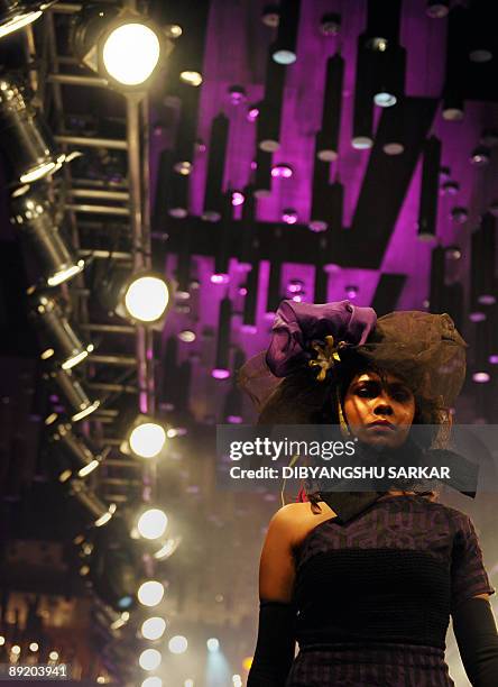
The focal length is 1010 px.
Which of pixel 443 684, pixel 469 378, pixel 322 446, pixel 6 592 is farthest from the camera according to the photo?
pixel 6 592

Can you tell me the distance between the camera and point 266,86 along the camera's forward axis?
3844 millimetres

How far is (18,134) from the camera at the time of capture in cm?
312

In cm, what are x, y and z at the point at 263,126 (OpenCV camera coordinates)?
(5, -83, 388)

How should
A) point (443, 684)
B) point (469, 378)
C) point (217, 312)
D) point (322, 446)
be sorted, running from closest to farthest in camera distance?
1. point (443, 684)
2. point (322, 446)
3. point (469, 378)
4. point (217, 312)

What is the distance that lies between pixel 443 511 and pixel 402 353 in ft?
0.71

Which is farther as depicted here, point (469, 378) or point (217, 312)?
point (217, 312)

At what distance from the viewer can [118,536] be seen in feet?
22.9

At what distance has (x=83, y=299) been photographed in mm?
4504

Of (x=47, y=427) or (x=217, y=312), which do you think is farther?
(x=217, y=312)

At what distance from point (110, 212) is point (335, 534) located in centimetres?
280

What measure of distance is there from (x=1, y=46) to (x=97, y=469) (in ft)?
12.1

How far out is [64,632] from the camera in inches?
375

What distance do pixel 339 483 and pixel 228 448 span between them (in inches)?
7.0

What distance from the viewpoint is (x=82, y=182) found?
380cm

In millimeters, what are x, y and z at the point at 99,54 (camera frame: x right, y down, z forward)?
(-416, -803, 2803)

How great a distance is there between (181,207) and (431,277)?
1310 millimetres

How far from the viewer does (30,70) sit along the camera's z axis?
10.2 ft

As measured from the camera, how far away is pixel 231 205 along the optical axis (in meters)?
5.09

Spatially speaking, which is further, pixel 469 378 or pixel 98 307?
pixel 469 378

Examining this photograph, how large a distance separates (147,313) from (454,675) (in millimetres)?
2552

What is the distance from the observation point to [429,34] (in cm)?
450

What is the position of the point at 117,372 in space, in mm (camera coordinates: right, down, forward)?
(-685, 149, 5242)
